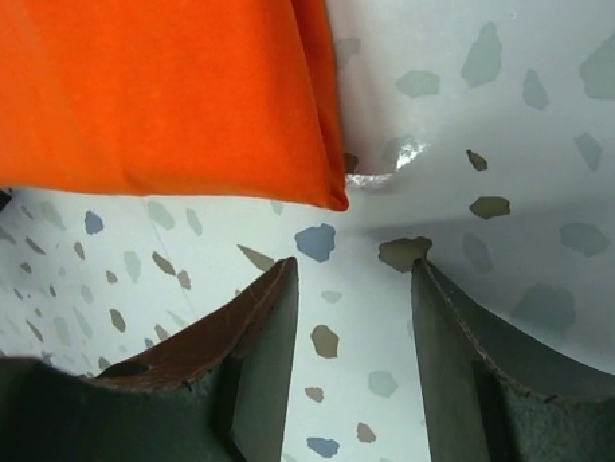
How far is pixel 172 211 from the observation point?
213 mm

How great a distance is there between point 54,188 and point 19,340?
0.808 feet

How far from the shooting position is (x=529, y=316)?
13.4 centimetres

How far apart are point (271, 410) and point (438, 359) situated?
35 millimetres

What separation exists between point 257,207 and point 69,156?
69mm

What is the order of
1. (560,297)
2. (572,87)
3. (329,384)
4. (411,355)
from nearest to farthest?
(572,87)
(560,297)
(411,355)
(329,384)

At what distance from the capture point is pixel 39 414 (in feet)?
0.125

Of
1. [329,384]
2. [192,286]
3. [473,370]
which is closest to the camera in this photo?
[473,370]

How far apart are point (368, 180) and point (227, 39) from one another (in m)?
0.052

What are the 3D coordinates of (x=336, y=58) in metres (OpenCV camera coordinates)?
(0.007, -0.044, 0.134)

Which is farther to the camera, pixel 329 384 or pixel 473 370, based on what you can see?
pixel 329 384

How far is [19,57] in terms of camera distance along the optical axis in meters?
0.188

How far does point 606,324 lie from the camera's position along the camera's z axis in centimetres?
12.2

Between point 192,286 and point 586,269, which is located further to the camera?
point 192,286

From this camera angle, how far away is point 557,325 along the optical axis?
130 millimetres

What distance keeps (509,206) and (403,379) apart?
78 mm

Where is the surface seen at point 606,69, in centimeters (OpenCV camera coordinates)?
(5.9, -3.2, 9.7)

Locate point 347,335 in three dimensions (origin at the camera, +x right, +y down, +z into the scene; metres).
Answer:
(0.014, 0.036, 0.183)

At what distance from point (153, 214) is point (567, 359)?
0.179 meters

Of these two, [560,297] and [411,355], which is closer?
[560,297]

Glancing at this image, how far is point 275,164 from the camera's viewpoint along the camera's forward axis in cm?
13.2

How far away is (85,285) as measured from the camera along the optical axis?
0.295m

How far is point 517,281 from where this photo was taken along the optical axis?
0.432 ft
